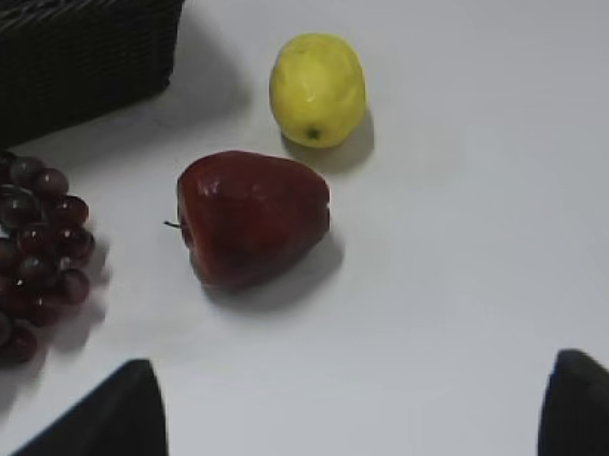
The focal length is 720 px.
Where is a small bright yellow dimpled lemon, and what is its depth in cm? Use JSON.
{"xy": [320, 89], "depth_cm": 42.7}
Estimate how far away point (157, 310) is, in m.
0.392
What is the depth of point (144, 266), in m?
0.408
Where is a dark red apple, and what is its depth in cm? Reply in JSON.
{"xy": [252, 219], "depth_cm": 36.1}
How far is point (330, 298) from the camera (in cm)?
40.5
